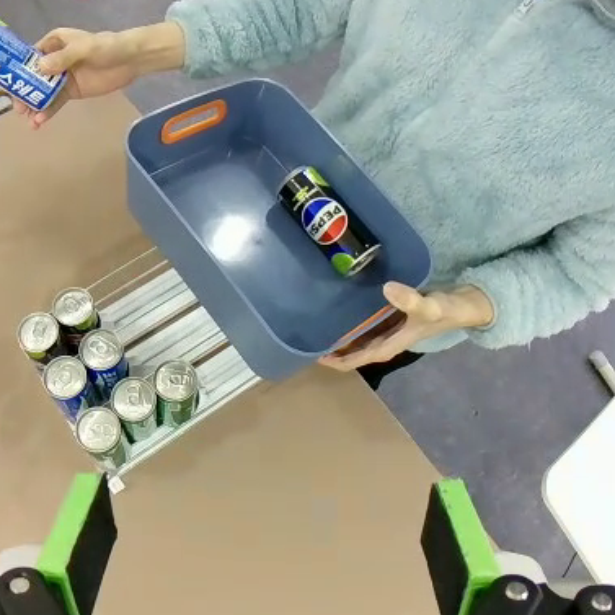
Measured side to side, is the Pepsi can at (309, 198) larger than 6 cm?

No.

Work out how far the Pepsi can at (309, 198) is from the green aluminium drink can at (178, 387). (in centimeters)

25.4 cm.

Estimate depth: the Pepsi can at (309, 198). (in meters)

0.602 m.

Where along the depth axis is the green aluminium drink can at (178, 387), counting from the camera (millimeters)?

658 mm.

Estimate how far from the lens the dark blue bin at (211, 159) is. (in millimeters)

665 mm.

